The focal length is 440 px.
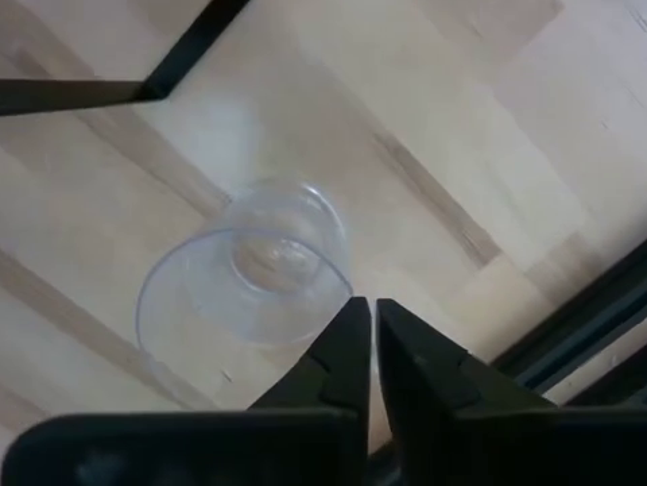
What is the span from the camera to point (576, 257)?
223 millimetres

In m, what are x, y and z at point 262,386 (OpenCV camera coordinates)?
(-0.035, 0.081, 0.251)

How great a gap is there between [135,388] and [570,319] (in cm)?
24.1

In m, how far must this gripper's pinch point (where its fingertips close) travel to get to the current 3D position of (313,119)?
0.120

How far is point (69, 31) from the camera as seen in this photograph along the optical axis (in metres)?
0.190

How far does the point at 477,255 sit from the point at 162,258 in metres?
0.160

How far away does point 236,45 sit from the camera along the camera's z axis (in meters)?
0.191

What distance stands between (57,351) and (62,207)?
85 mm

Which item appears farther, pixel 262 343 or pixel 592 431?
pixel 262 343

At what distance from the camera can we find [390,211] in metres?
0.216

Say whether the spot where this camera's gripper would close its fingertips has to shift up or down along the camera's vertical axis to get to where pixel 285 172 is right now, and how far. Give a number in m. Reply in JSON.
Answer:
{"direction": "up", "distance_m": 0.051}

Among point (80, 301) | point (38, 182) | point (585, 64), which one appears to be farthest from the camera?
point (80, 301)

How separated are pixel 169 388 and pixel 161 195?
113 millimetres

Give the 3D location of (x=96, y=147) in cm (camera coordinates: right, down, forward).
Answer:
(-10.5, -4.4, 20.7)

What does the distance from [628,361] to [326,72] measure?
227 mm

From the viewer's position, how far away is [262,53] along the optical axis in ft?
0.628

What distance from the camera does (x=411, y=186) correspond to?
0.212 m

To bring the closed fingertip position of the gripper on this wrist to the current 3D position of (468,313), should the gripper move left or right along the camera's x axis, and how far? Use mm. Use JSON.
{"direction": "right", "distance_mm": 64}

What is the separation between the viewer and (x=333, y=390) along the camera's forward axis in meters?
0.063

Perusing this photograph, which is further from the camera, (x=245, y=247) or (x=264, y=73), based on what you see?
(x=245, y=247)

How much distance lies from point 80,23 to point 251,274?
0.134 meters

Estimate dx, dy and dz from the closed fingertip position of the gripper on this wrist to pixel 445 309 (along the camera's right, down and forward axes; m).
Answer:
(0.051, 0.018, 0.125)

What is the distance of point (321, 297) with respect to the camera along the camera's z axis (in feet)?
0.754

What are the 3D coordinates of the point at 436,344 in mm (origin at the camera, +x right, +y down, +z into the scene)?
(20, 18, 79)

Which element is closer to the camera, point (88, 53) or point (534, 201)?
point (88, 53)

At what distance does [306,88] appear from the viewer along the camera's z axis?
0.197 metres

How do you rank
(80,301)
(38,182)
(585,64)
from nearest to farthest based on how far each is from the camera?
(585,64) → (38,182) → (80,301)
